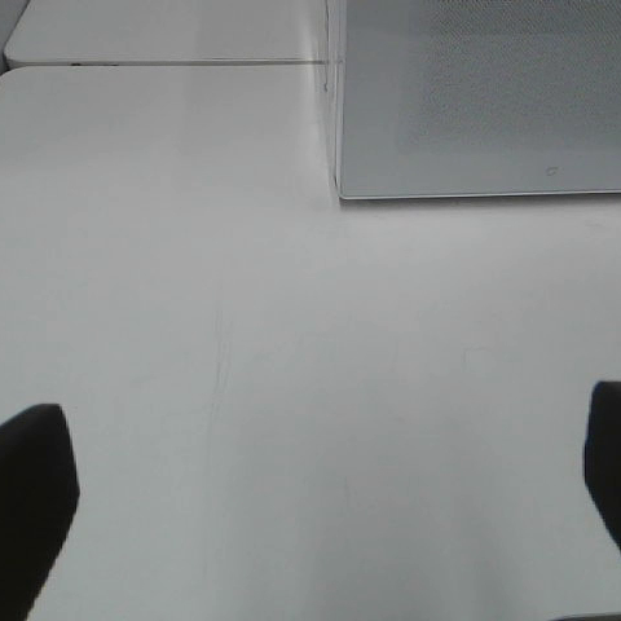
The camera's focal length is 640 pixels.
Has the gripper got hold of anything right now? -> No, the gripper is open and isn't holding anything.
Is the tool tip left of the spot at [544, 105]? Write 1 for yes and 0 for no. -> 1
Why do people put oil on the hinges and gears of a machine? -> Oil reduces friction, so the parts move smoothly and wear out more slowly.
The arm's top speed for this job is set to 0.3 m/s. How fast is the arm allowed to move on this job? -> 0.3 m/s
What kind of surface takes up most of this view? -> A smooth, whitish flat surface
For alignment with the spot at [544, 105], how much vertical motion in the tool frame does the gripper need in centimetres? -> up by 2.6
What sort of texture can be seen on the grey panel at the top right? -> A fine mesh of tiny dots
